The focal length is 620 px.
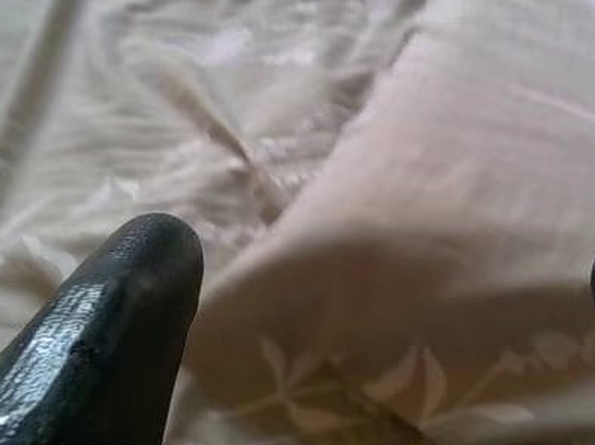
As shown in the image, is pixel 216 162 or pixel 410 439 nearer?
pixel 410 439

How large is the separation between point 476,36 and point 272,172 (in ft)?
0.50

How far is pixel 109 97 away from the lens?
475 mm

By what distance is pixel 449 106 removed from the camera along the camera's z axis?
0.969 ft

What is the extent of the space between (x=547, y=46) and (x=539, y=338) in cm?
17.3

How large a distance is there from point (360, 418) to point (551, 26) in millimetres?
238

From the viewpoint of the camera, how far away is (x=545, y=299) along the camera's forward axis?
8.93 inches

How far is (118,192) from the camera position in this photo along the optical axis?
401 mm

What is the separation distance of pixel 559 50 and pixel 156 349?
303 mm

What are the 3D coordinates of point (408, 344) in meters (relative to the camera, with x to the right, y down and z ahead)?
(0.047, 0.052, 0.256)

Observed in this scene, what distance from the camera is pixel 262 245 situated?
0.915 feet

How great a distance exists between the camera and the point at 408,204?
0.834 feet

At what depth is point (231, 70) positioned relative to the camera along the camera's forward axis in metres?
0.49

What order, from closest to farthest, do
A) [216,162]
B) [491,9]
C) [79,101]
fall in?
[491,9] → [216,162] → [79,101]

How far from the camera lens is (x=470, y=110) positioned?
0.29 metres

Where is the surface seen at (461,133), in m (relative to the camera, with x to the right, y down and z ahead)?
(0.076, -0.041, 0.277)

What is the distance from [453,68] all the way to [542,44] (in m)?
0.05

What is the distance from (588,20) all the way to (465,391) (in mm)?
225

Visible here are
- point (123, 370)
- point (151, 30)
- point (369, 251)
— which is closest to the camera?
point (123, 370)

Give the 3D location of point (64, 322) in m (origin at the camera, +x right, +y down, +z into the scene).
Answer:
(-0.025, 0.011, 0.069)

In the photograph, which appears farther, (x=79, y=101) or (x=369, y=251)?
(x=79, y=101)

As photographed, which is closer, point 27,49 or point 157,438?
point 157,438

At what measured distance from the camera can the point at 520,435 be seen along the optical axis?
0.776ft
